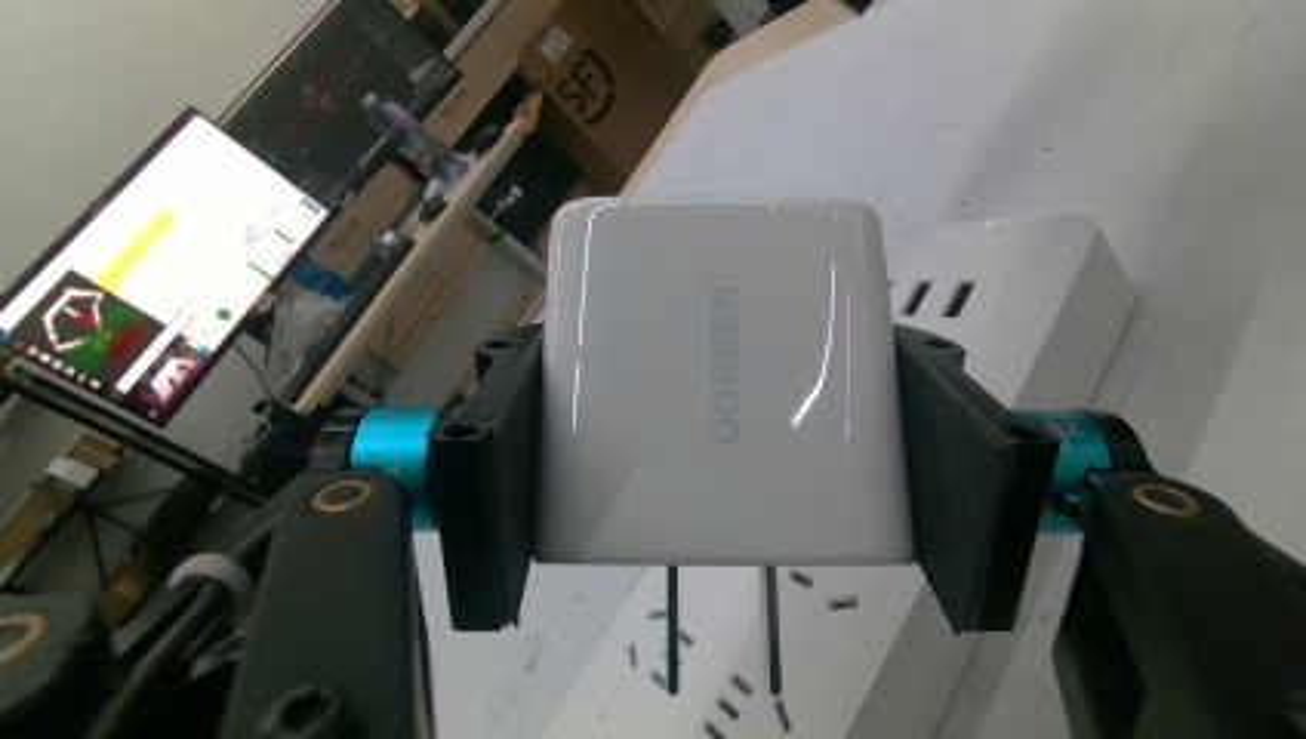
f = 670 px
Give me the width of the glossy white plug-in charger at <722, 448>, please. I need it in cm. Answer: 4.1 centimeters
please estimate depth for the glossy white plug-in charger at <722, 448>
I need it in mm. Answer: 75 millimeters
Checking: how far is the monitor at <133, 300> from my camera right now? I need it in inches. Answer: 54.3 inches
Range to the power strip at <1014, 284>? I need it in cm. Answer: 17.5 centimeters
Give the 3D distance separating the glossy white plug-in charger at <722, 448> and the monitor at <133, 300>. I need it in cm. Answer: 170.7 centimeters
